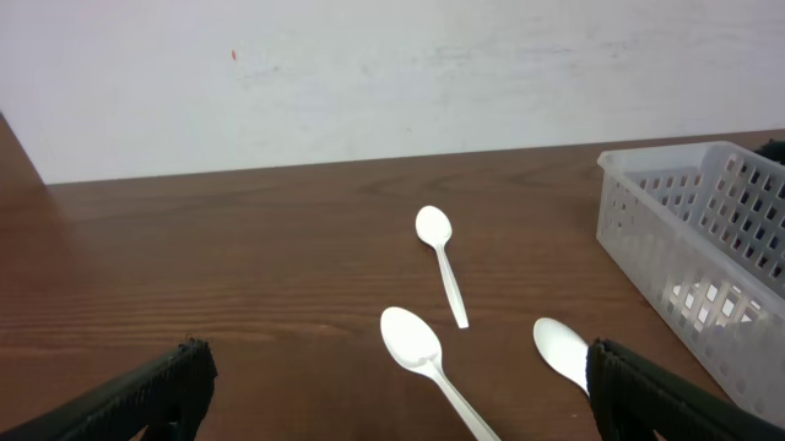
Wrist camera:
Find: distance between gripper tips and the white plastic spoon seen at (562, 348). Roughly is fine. 0.24 m.
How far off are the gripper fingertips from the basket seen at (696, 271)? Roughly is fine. 0.26 m.
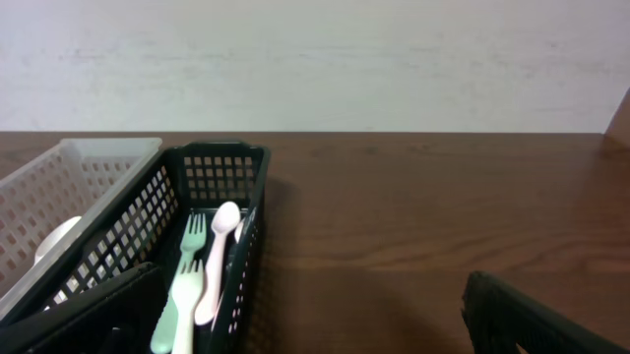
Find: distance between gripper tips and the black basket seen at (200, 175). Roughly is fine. 0.31 m.
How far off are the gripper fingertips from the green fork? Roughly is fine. 0.28 m.
